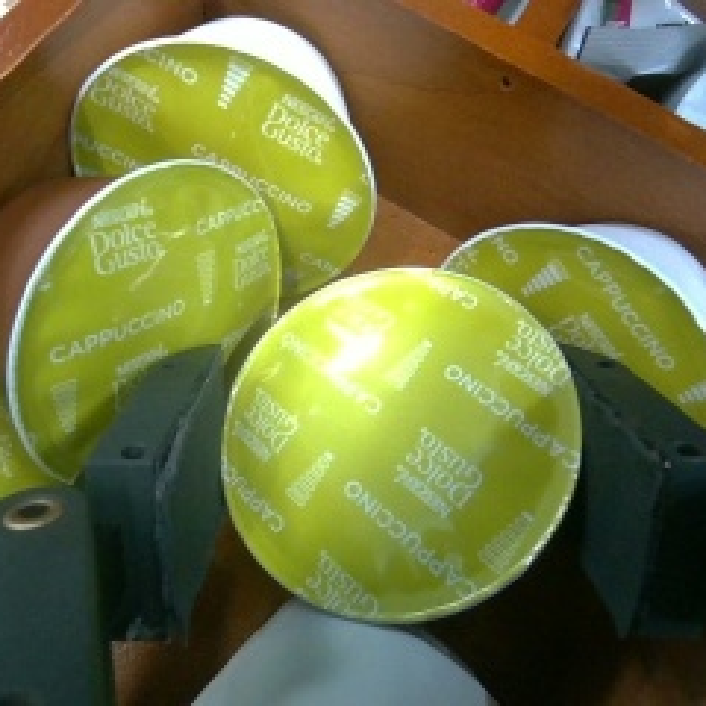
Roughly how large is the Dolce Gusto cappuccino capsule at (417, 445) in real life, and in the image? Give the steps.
Real span ≈ 4.4 cm
Endpoints: (224, 429), (579, 459)
Span in pixels = √((579 − 224)² + (459 − 429)²) = 356 px
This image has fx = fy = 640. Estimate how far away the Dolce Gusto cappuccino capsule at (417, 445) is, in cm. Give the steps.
Depth = focal length × real span / span in pixels = 640 × 4.4 / 356 = 7.9 cm
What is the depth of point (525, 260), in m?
0.102
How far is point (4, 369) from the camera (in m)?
0.089
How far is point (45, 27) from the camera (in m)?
0.092
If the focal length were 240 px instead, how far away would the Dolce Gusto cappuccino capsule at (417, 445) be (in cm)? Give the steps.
Depth = focal length × real span / span in pixels = 240 × 4.4 / 356 = 3.0 cm
